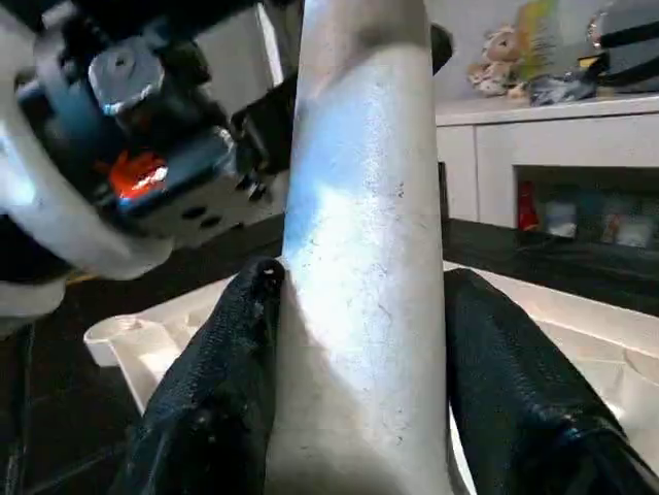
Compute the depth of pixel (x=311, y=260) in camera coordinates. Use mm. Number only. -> 92
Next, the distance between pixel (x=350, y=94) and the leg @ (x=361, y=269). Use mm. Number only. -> 44
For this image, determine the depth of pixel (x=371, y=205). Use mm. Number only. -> 92
